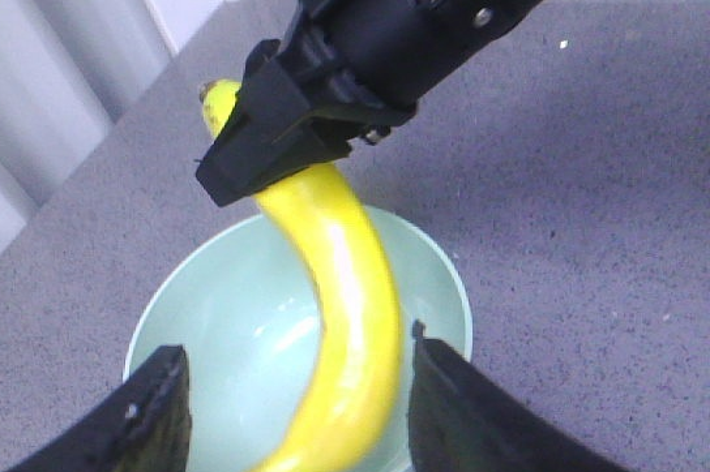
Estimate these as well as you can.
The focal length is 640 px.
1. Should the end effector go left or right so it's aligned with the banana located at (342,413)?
Right, no doubt.
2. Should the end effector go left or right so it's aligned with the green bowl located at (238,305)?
Left, no doubt.
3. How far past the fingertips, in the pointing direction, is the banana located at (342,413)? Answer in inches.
Around 6.2 inches forward.
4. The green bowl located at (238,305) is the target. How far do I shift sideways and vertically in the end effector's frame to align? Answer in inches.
Move 1.3 inches left and 4.9 inches down.
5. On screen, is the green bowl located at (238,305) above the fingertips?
Yes.
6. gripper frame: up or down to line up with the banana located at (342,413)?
Move the gripper down.
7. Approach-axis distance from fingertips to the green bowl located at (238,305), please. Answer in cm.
Close to 29.2 centimetres.
